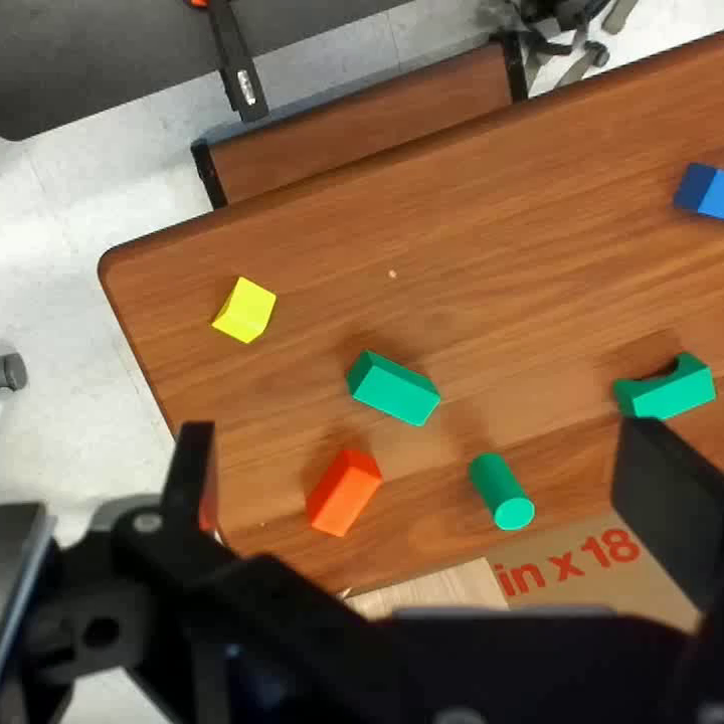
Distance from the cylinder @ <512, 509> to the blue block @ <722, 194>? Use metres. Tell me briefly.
Approximately 0.263 metres.
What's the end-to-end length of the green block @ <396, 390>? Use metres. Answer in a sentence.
It measures roughly 0.068 metres.
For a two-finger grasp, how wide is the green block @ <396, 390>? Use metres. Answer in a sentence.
I'd estimate 0.035 metres.
